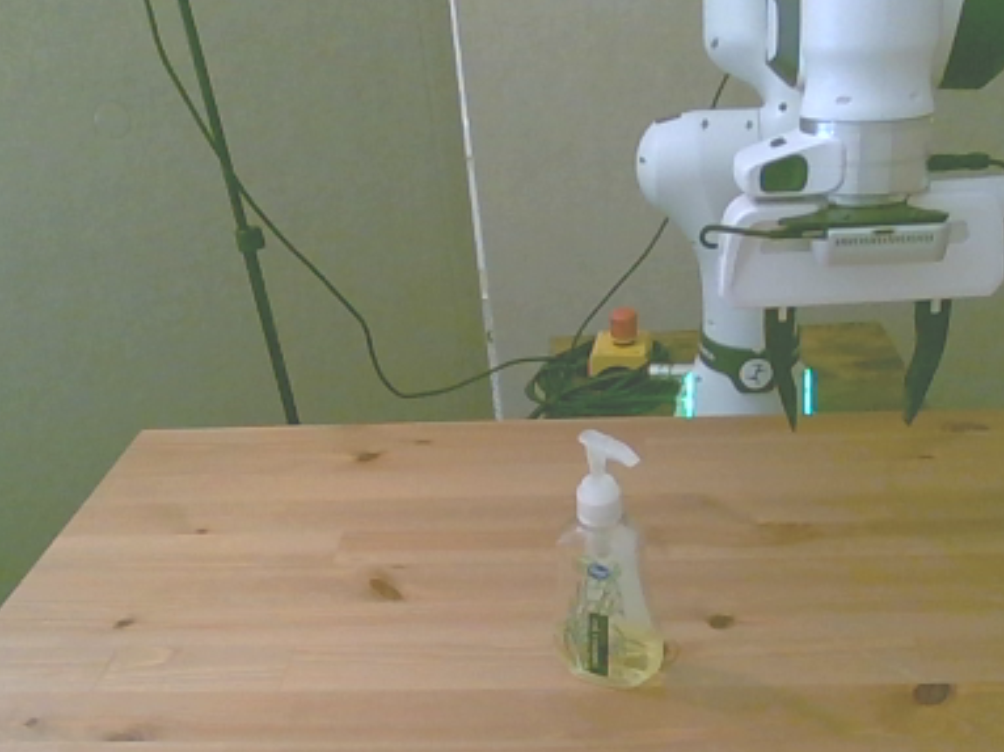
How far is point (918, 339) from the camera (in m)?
0.735
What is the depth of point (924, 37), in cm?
62.2
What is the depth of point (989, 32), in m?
0.691
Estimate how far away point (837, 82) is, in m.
0.640
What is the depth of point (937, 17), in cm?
62.3
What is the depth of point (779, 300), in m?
0.717
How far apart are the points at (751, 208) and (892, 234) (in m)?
0.100
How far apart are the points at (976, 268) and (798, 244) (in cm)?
12.3
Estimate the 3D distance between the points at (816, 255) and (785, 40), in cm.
14.1
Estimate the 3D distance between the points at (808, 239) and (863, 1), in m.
0.150
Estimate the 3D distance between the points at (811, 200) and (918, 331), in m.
0.129
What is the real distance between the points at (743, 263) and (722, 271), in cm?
1.5
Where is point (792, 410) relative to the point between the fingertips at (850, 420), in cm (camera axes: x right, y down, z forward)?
-4.6, -0.7, -1.5
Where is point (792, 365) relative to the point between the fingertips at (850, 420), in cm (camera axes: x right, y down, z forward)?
-4.9, -3.7, -3.1
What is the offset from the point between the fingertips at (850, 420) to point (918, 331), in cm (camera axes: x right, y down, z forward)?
3.7, -6.0, -4.5
